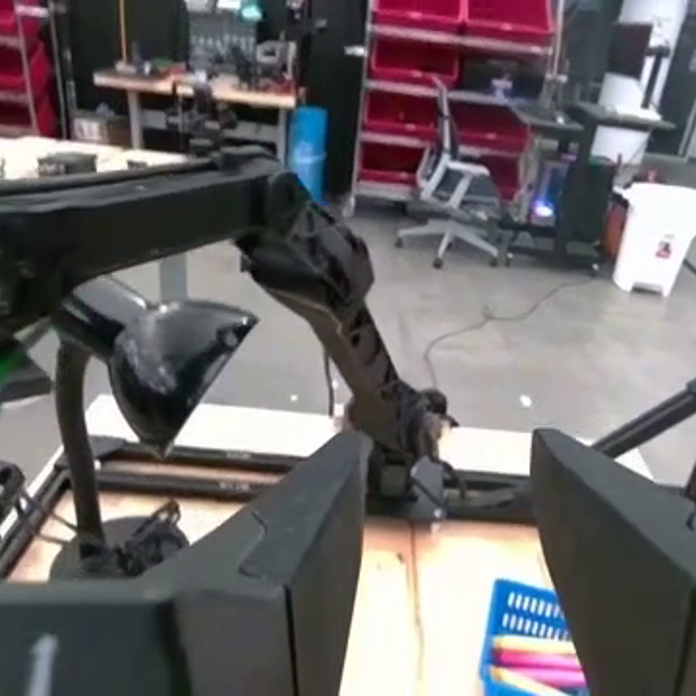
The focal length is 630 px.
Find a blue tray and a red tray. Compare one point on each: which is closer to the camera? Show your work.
Blue tray: pixel (526, 615), depth: about 57.9 cm
Red tray: pixel (410, 60), depth: about 392.0 cm
Compare the depths: 57.9 < 392.0
Closer to the camera: blue tray
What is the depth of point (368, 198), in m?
4.494
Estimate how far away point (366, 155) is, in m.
4.120
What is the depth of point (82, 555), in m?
0.570
